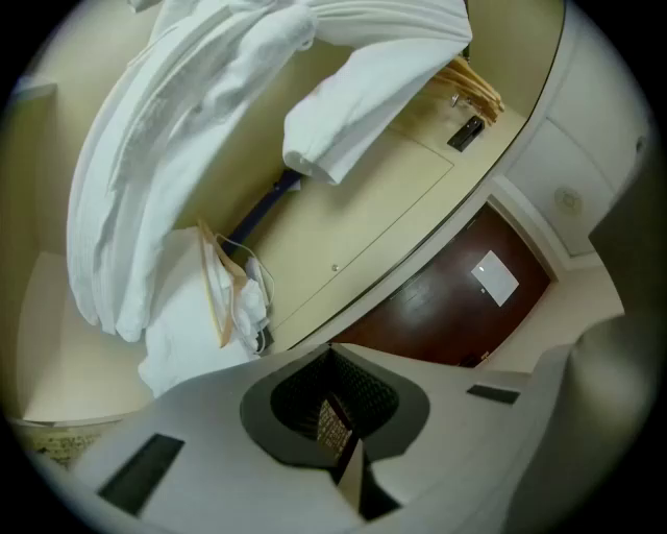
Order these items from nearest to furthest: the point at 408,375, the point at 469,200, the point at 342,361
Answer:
the point at 408,375, the point at 342,361, the point at 469,200

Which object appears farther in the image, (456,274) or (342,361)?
(456,274)

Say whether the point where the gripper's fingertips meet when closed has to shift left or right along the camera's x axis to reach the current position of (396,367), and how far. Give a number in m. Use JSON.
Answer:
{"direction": "right", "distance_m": 0.025}

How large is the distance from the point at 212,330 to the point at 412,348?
125.9cm

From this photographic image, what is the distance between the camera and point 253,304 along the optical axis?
516 millimetres

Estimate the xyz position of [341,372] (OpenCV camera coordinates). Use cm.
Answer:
(0.6, 7.0, 9.0)

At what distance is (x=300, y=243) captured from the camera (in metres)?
0.625

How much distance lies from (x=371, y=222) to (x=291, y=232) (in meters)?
0.336

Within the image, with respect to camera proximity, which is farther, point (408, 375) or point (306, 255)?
point (306, 255)

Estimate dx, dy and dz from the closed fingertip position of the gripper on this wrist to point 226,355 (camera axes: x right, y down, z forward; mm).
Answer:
(-292, 192, 232)

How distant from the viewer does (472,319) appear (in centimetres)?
91.9

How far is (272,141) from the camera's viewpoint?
0.471 meters

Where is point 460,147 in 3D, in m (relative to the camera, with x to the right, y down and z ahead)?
(0.454, -0.415, 0.388)

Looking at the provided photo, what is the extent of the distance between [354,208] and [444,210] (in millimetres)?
303

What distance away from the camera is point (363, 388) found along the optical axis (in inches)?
2.75

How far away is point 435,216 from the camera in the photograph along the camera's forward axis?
43.6cm

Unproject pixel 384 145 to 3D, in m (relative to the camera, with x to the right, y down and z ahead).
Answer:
(0.206, -0.474, 0.524)

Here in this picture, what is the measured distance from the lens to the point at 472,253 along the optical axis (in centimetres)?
94.5

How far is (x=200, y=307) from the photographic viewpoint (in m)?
0.331

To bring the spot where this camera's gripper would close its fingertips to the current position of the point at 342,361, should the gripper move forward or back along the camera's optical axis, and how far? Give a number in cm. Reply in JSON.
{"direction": "back", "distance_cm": 2.1}

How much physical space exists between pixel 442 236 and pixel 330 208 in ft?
1.336

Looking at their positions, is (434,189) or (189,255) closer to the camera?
(189,255)

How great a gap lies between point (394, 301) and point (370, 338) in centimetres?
33.9

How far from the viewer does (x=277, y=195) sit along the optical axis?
0.616 metres

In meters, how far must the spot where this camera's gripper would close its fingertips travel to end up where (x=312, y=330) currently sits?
0.500

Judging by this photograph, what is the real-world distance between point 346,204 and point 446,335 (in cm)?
118.2

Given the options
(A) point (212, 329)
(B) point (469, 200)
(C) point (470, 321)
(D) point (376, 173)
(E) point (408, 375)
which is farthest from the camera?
(C) point (470, 321)
